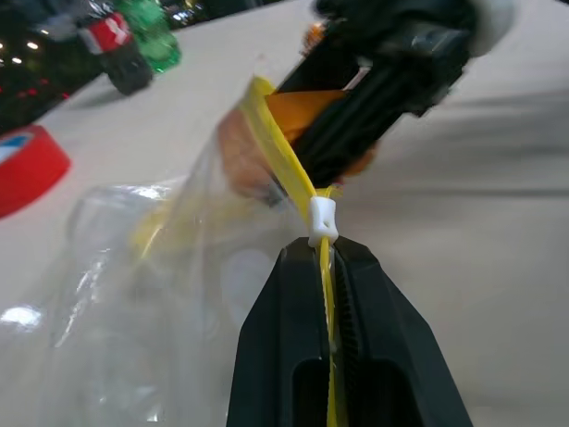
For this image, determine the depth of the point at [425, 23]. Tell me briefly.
Looks like 120 mm.
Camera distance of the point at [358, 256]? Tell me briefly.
82 mm from the camera.
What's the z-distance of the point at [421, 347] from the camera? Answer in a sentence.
The depth is 62 mm.
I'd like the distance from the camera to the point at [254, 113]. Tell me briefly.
136 mm.
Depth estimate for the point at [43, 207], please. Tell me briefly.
Somewhere near 340 mm.
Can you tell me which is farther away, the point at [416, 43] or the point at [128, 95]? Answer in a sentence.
The point at [128, 95] is more distant.
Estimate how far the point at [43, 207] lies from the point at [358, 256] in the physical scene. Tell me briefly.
approx 354 mm
